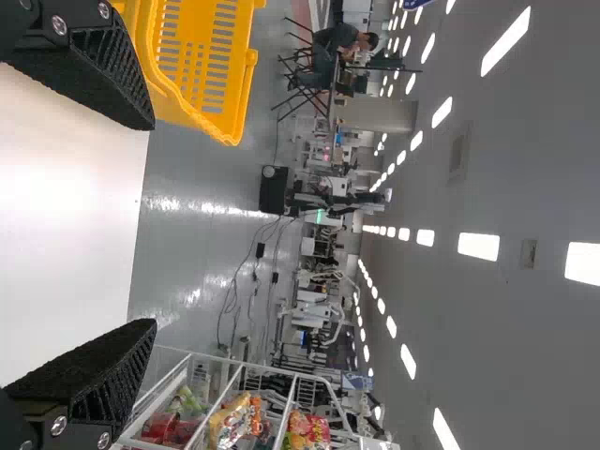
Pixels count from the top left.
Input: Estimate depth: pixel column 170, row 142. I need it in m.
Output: 2.19m
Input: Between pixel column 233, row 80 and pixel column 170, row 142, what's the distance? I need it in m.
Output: 1.85m
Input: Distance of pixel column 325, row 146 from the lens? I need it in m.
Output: 7.32m
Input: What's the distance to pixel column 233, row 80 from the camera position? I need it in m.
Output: 0.50m
